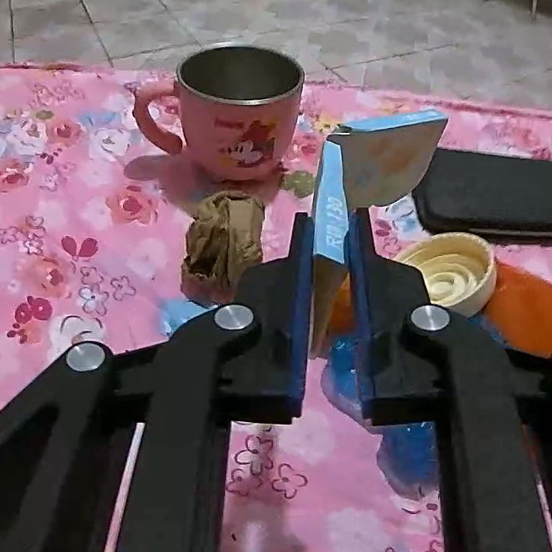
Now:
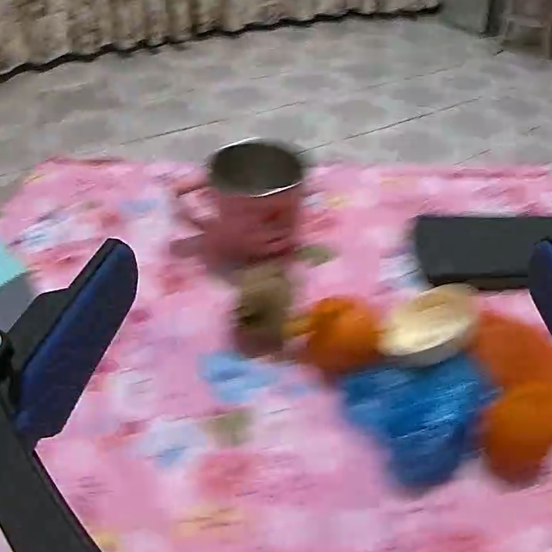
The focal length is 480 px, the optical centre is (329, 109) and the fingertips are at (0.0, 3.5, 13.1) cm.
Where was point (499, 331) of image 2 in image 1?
[516, 291]
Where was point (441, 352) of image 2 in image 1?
[458, 310]
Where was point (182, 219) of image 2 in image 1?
[147, 132]
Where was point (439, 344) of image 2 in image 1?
[458, 300]
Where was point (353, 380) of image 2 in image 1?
[341, 345]
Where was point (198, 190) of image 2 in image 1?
[168, 99]
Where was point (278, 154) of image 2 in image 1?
[270, 58]
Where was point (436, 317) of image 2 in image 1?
[443, 268]
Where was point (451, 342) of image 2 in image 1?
[471, 298]
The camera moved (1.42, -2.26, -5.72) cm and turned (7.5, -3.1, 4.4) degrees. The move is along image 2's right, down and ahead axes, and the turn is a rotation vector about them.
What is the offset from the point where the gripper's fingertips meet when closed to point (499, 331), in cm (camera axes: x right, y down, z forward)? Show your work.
Same point in image 1: (516, 291)
Lens distortion: noticeable, but triangulation still works here
With the camera's turn undone = (516, 291) rotated by (-7.5, 3.1, -4.4) degrees = (576, 355)
Parallax in x = 576 - 499 = 77 px
Pixels from centre = 576 - 329 = 247 px
Depth = (focal length * move right - pixels from centre * move ahead) / parallax = (480 * 1.42 - 247 * (-5.72)) / 77 = (681.6 - (-1412.84)) / 77 = 2094.44 / 77 = 27.2 cm
Right of the camera ~ 10.9 cm
Down from the camera ~ 14.4 cm
Offset = (right, down, depth) - fingertips = (10.9, 14.4, 27.2) - (0.0, 3.5, 13.1) = (10.9, 10.9, 14.1) cm
If I closed now, would that point be between the fingertips? no
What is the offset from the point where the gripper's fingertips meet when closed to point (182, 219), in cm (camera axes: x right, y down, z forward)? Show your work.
Same point in image 1: (147, 132)
Lens distortion: too large to triangulate
Estimated depth ~ 35.6 cm
Right of the camera ~ -11.5 cm
Down from the camera ~ 8.6 cm
Offset = (right, down, depth) - fingertips = (-11.5, 8.6, 35.6) - (0.0, 3.5, 13.1) = (-11.5, 5.1, 22.5) cm
If I closed now, would that point be between the fingertips? no
